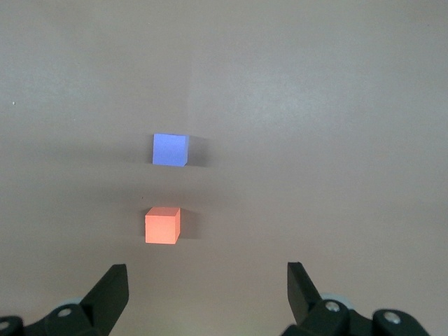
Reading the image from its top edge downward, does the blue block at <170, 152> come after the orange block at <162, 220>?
No.
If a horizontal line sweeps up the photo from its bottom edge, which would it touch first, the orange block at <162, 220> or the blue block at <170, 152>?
The orange block.
